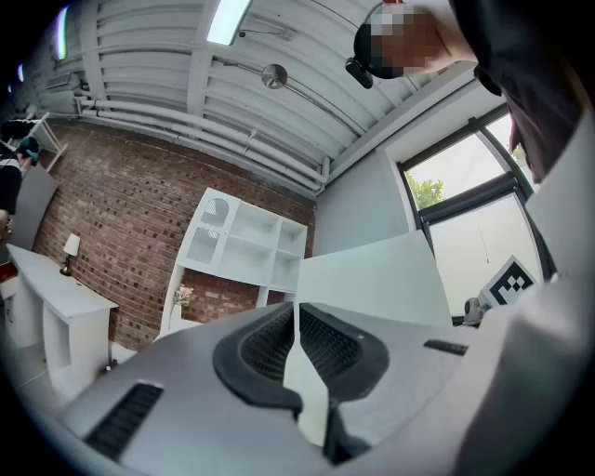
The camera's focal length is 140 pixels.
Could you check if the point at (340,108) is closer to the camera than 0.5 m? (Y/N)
N

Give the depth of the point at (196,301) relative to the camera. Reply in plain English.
The camera sees the point at (196,301) at a depth of 1.00 m.

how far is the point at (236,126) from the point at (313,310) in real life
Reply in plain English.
Between the point at (313,310) and the point at (236,126), the distance is 2.08 m.

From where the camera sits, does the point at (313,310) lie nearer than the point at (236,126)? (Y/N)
Y

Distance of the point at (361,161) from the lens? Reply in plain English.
The camera is separated from the point at (361,161) by 1.53 m.

